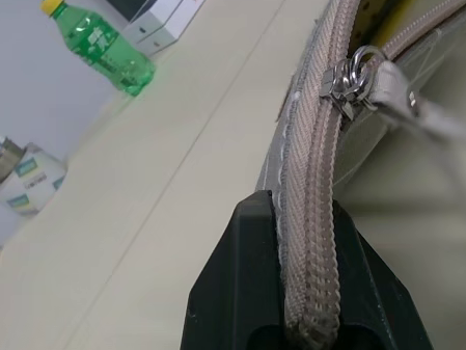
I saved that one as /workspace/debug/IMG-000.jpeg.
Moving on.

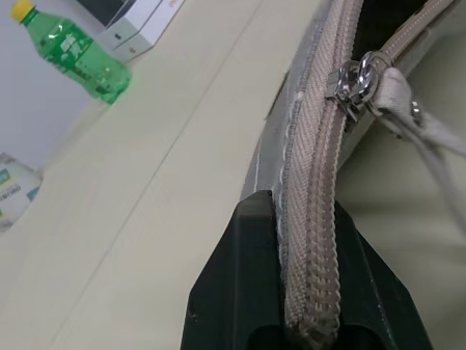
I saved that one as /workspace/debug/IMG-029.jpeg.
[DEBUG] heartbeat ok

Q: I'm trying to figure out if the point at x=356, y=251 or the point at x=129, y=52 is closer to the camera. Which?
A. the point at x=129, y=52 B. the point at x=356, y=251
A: B. the point at x=356, y=251
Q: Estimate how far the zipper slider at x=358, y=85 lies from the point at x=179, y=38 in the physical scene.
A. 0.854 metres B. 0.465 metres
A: B. 0.465 metres
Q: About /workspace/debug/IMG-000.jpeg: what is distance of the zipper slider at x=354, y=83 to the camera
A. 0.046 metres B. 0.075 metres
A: B. 0.075 metres
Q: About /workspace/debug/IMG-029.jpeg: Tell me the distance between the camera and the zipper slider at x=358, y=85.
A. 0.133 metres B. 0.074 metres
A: B. 0.074 metres
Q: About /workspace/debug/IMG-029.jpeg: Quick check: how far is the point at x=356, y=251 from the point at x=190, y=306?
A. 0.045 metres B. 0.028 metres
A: B. 0.028 metres
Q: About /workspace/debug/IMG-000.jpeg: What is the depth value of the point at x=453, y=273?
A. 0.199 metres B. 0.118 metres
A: B. 0.118 metres
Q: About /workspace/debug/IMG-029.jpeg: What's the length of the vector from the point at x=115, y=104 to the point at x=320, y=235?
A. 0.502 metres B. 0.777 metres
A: A. 0.502 metres
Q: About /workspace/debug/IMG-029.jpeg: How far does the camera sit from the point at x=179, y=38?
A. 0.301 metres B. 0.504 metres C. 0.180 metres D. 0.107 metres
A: B. 0.504 metres
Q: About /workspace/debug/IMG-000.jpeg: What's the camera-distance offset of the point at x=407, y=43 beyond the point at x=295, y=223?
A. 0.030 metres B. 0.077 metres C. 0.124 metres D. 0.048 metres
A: A. 0.030 metres
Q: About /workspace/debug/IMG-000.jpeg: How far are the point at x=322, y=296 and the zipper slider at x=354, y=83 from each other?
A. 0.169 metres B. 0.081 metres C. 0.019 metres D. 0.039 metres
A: D. 0.039 metres
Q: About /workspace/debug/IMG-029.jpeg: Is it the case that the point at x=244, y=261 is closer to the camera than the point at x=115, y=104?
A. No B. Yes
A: B. Yes
